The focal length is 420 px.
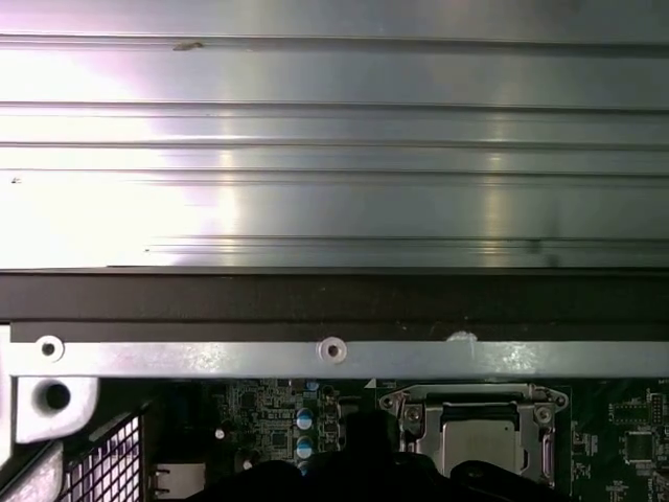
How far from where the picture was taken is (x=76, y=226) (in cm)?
24.9

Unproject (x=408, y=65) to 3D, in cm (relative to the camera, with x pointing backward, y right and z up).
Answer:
(-24.6, 4.5, 11.5)

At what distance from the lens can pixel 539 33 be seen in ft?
0.81

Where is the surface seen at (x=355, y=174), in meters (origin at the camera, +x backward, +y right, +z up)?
(-0.250, 0.014, 0.050)

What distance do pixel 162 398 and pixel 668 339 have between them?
0.668 feet

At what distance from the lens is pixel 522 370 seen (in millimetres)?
74

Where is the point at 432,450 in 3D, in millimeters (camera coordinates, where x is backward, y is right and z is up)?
(-215, 52, -101)

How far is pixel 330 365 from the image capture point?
0.07 meters

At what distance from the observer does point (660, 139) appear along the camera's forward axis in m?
0.25

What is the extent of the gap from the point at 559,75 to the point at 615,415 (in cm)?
19.9

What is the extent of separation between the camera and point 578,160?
0.25 metres

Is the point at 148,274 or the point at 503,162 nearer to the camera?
the point at 148,274

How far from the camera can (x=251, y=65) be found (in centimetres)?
24.5

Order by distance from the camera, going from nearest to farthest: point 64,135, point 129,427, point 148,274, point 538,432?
point 148,274 → point 129,427 → point 538,432 → point 64,135

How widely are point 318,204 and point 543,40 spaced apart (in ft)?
0.55

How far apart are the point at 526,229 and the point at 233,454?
8.41 inches

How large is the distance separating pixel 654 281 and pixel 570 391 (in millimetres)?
180

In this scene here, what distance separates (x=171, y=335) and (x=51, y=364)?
0.02 metres

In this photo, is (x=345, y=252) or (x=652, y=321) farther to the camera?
(x=345, y=252)

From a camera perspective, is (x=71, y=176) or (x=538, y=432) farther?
(x=71, y=176)

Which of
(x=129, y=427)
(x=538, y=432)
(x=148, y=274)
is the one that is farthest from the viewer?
(x=538, y=432)

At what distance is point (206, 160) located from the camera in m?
0.25

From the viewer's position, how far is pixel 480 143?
0.817ft
